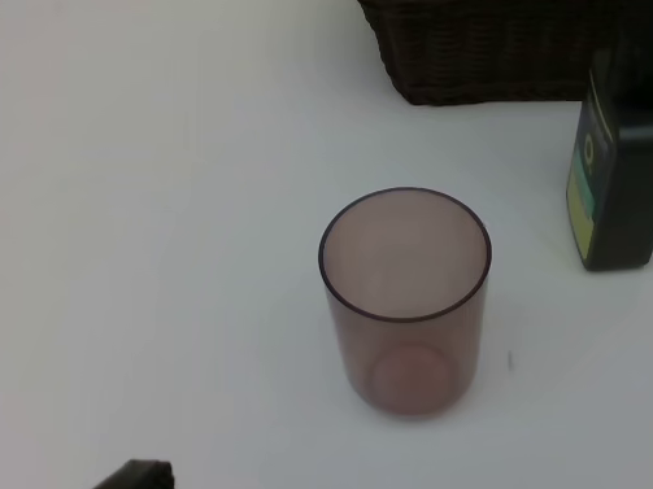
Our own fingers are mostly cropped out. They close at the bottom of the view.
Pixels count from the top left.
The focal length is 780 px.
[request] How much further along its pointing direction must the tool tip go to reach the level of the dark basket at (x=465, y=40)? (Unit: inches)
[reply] 15.5 inches.
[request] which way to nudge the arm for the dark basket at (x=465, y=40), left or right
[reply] Right.
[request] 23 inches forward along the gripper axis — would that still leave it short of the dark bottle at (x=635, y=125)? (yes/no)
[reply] No.
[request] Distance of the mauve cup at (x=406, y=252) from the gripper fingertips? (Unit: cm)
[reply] 24.5 centimetres.
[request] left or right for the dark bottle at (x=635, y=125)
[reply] Right.
